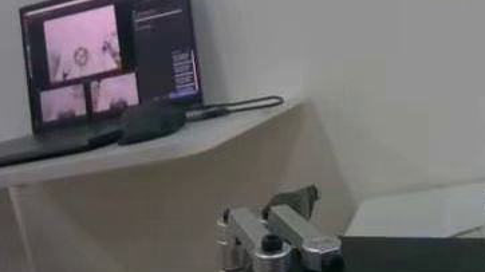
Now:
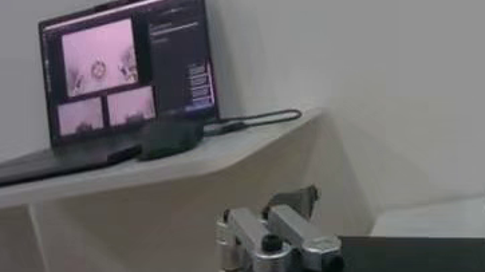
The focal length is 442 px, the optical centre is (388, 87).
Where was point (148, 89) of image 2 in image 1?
[131, 75]
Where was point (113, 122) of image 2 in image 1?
[96, 109]
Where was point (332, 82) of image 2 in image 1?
[316, 70]
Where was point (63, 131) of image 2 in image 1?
[45, 118]
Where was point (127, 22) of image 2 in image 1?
[110, 8]
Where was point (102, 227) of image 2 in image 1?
[86, 213]
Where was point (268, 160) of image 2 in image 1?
[252, 147]
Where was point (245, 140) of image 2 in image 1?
[227, 125]
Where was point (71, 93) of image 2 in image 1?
[53, 79]
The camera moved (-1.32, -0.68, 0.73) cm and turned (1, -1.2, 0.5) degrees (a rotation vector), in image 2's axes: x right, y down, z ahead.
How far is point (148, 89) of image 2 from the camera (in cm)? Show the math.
Same point in image 1: (131, 75)
Lens distortion: small
With the camera's turn undone = (131, 75) rotated by (-1, 1.2, -0.5) degrees = (143, 85)
Shift in x = 143 - 148 = -5 px, too small to triangulate
Estimated depth ≈ 78.1 cm
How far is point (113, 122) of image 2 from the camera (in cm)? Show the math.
Same point in image 1: (96, 109)
Lens distortion: small
With the camera's turn undone = (96, 109) rotated by (-1, 1.2, -0.5) degrees = (109, 119)
Shift in x = 109 - 113 = -4 px, too small to triangulate
Estimated depth ≈ 79.0 cm
